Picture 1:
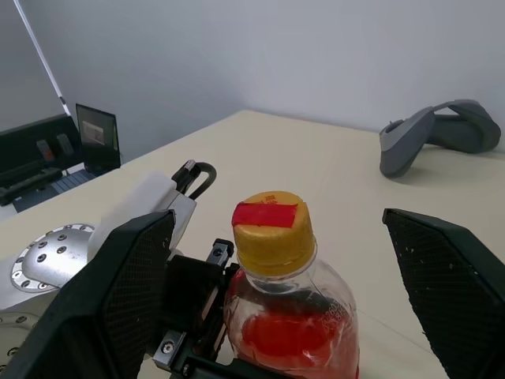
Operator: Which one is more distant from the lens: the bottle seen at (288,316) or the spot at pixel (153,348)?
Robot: The spot at pixel (153,348) is more distant.
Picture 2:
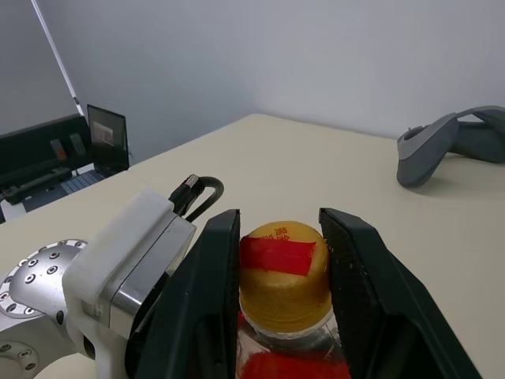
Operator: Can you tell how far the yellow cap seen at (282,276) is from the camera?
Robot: Approximately 0.082 metres.
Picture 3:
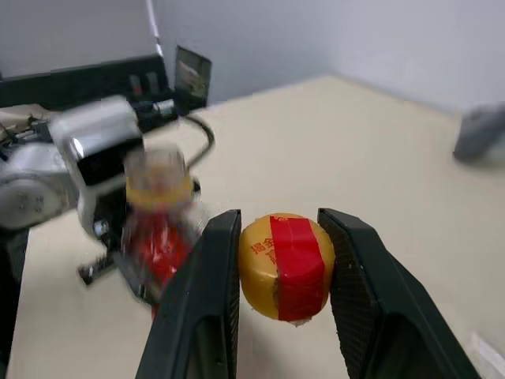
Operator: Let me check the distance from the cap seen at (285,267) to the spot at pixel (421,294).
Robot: About 0.029 metres.
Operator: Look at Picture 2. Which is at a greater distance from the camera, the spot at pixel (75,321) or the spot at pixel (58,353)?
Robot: I think the spot at pixel (58,353).
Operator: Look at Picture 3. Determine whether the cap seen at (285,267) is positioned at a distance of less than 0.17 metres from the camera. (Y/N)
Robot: Y
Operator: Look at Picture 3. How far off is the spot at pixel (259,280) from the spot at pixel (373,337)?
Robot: Straight line: 0.028 metres.
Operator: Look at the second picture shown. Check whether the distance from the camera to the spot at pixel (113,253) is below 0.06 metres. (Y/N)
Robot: N
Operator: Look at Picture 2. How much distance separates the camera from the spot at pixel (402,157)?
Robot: Its depth is about 0.415 metres.
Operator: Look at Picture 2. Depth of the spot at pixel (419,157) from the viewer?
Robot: Looks like 0.398 metres.
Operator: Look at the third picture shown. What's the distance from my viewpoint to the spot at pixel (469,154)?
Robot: It's roughly 0.463 metres from the lens.
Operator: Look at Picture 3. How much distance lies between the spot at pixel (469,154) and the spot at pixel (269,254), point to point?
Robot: I'd say 0.506 metres.
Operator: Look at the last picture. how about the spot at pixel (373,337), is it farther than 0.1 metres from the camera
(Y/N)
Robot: N
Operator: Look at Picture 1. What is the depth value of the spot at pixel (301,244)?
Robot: It's about 0.111 metres away.
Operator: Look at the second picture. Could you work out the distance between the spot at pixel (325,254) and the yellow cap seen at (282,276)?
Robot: roughly 0.014 metres
